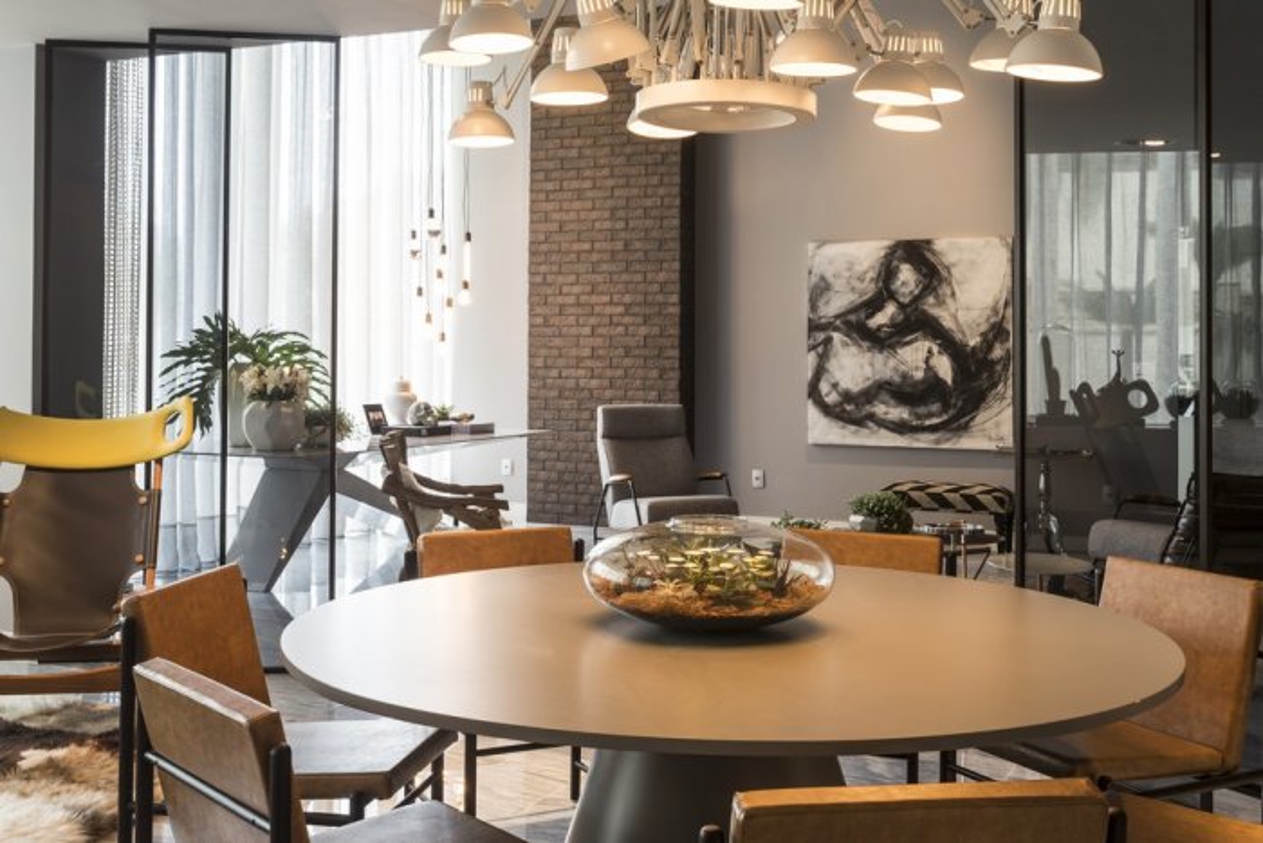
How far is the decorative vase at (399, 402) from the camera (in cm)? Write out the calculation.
Edge pixels: (401, 377), (401, 426)
Real span ~ 29.3 cm
Apparent span = 426 - 377 = 49 px
Focal length ~ 1350 px
Distance from the camera = focal length * real span / apparent span = 1350 * 29.3 / 49 = 807.2 cm
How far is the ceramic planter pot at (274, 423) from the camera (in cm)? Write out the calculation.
Edge pixels: (242, 426), (305, 426)
Real span ~ 23.8 cm
Apparent span = 305 - 242 = 63 px
Distance from the camera = focal length * real span / apparent span = 1350 * 23.8 / 63 = 510.0 cm
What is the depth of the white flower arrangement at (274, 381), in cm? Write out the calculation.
Edge pixels: (239, 380), (310, 382)
Real span ~ 26.3 cm
Apparent span = sqrt((310 - 239)**2 + (382 - 380)**2) = 71 px
Distance from the camera = focal length * real span / apparent span = 1350 * 26.3 / 71 = 500.1 cm
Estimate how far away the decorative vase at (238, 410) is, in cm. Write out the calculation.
Edge pixels: (236, 363), (238, 448)
Real span ~ 31.4 cm
Apparent span = sqrt((238 - 236)**2 + (448 - 363)**2) = 85 px
Distance from the camera = focal length * real span / apparent span = 1350 * 31.4 / 85 = 498.7 cm
